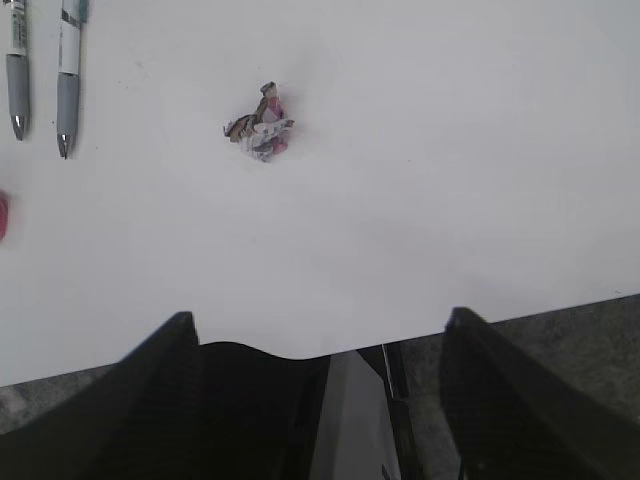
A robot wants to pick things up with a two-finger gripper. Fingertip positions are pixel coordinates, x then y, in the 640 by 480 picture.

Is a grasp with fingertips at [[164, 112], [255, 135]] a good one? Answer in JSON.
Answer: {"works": false, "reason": "finger_hits_object"}

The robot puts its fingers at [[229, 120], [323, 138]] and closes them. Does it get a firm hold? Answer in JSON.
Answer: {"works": true}

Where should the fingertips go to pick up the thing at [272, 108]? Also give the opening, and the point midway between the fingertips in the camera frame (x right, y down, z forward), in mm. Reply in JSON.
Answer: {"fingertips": [[244, 112], [312, 126]], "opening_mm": 43, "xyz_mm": [-27, -62, 300]}

